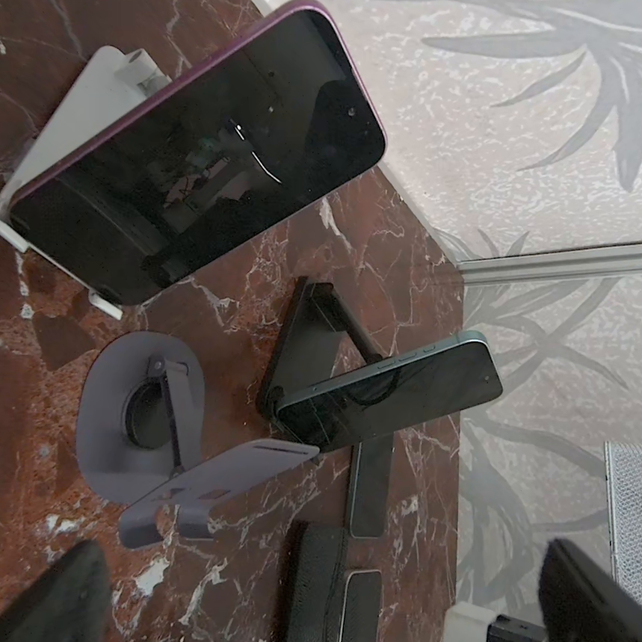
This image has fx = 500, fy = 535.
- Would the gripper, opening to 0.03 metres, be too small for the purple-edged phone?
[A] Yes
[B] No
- [A]
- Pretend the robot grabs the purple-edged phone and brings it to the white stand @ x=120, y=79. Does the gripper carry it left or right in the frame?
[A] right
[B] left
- [B]
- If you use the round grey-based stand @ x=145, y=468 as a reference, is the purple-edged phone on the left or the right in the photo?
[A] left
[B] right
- [B]
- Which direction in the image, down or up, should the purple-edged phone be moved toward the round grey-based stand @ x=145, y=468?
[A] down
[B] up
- [A]
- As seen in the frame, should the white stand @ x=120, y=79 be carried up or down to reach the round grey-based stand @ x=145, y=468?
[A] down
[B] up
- [A]
